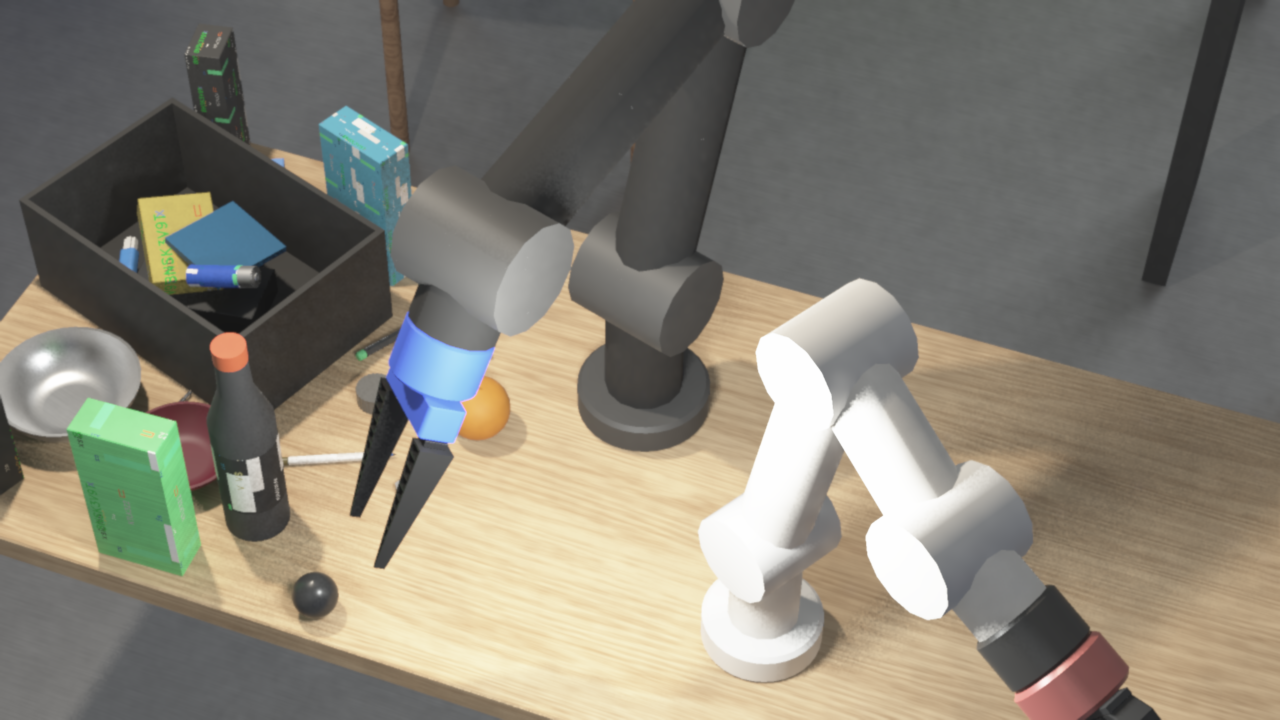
range to the bowl @ (65,379) = 221 centimeters
distance between the bowl @ (65,379) and the box @ (135,486) = 28 centimeters
the tile @ (225,240) depth (from camera) = 222 centimeters
camera-to-spot at pixel (189,113) distance = 230 centimeters
the box @ (135,486) depth value = 197 centimeters
closest between the spot at pixel (518,467) and the spot at pixel (1176,261) = The spot at pixel (518,467)
